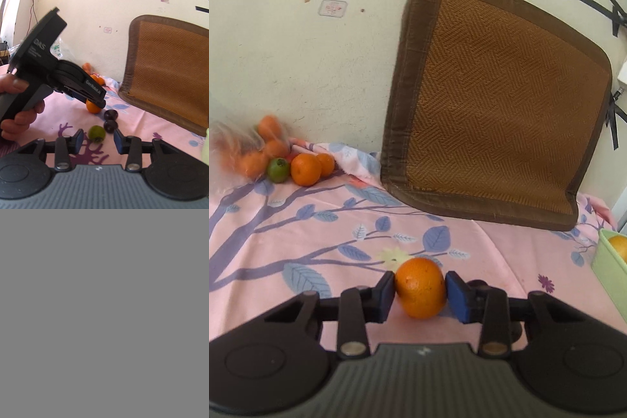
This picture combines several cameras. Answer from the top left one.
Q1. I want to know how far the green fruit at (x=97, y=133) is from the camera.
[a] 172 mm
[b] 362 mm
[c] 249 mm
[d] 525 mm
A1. [a] 172 mm

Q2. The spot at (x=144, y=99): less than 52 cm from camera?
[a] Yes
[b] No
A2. [a] Yes

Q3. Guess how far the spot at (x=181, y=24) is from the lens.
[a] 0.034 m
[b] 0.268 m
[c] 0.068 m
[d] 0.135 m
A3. [b] 0.268 m

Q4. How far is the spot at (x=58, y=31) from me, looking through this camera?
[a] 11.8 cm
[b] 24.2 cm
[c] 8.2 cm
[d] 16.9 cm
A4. [a] 11.8 cm

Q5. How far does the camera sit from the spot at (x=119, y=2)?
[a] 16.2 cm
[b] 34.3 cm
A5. [b] 34.3 cm

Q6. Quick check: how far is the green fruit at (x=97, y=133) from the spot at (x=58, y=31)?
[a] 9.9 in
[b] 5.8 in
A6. [b] 5.8 in

